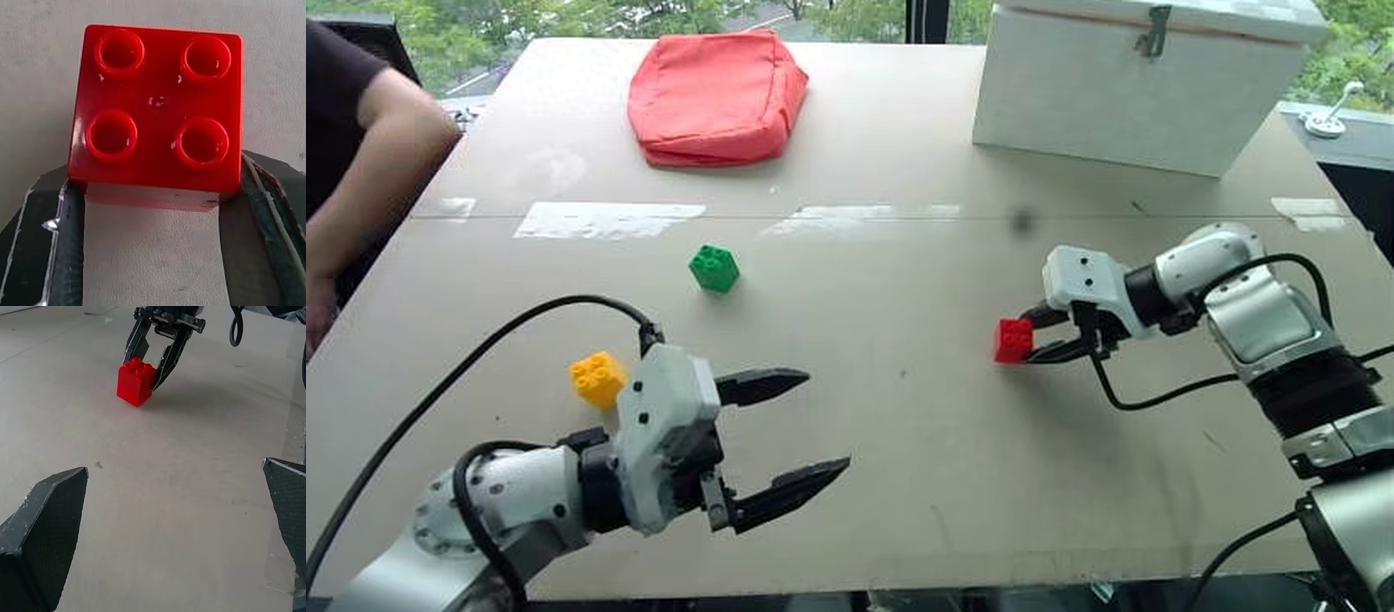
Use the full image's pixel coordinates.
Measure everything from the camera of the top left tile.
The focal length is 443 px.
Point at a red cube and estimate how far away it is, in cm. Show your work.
Pixel: (155, 113)
Opposite edges: (74, 111), (241, 124)
Apparent size = √((241 - 74)² + (124 - 111)²) = 168 px
Actual size ≈ 3.1 cm
Distance = focal length · actual size / apparent size = 443 · 3.1 / 168 = 8.2 cm
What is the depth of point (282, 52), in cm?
12.5
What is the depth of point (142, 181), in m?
0.079
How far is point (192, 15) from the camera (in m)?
0.128
